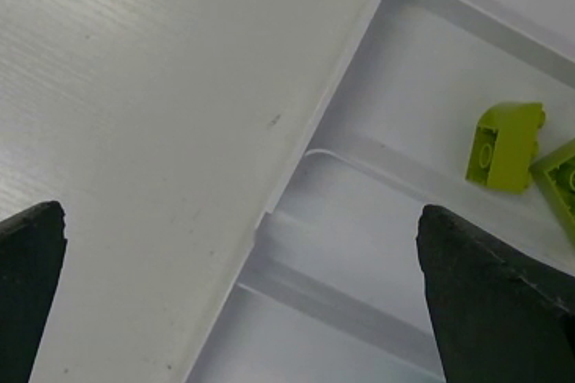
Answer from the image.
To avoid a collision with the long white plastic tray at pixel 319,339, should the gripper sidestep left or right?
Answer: left
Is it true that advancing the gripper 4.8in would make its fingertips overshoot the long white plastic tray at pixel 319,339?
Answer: yes
